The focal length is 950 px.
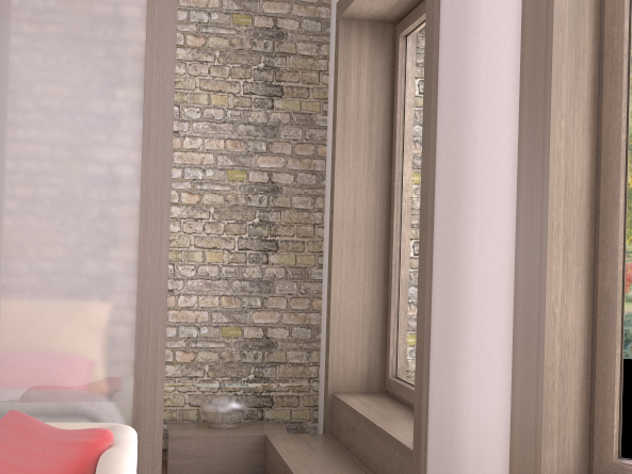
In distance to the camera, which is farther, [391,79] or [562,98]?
[391,79]

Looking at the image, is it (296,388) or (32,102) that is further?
(296,388)

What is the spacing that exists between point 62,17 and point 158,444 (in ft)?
4.73

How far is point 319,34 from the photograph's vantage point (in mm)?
6176

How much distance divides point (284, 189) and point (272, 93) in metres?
0.62

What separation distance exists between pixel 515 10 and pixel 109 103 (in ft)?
4.69

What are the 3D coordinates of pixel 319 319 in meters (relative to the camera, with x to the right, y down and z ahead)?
(0.02, 0.53, 6.14)

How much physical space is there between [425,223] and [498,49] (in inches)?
32.9

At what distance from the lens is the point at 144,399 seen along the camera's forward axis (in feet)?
10.3

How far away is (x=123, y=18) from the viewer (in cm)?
317

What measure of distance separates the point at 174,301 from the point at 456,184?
2.86 meters

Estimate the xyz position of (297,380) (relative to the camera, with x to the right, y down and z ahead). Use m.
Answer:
(-0.12, 0.93, 6.10)

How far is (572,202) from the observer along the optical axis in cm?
329

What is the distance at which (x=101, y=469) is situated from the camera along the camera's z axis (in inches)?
92.4

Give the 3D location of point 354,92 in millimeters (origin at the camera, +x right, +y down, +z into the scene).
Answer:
(235, -883, 5760)

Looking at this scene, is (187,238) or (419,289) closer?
(419,289)

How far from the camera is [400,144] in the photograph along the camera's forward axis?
18.6 feet

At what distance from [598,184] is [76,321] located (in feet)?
6.27

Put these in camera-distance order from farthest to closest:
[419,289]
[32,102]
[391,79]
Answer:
[391,79] > [419,289] > [32,102]

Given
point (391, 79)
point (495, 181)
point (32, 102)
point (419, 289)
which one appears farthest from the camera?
point (391, 79)

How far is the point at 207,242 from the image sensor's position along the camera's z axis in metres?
6.02

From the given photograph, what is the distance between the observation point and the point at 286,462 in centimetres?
483

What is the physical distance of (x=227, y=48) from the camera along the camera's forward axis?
6.07 meters
